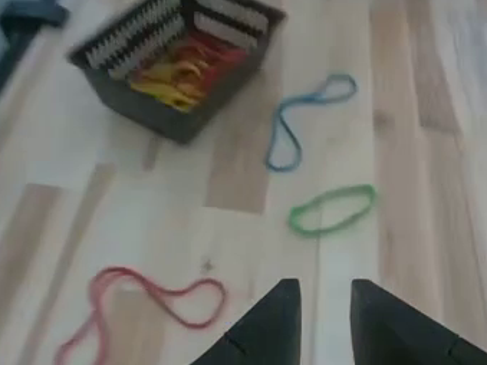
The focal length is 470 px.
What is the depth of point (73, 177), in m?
0.350
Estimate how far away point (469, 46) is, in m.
0.499
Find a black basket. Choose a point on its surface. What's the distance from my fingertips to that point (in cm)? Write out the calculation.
Where the fingertips would meet: at (328, 295), depth ≈ 10.9 cm
Black basket: at (191, 5), depth ≈ 43.3 cm
Forward = object depth - fingertip depth = 43.3 - 10.9 = 32.4 cm
Right of the fingertips ≈ -9.6 cm
Down from the fingertips ≈ -21.6 cm
Straight-line distance = √(forward² + right² + down²) = √(32.4² + (-9.6)² + (-21.6)²) = 40.1 cm
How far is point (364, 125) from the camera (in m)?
0.415
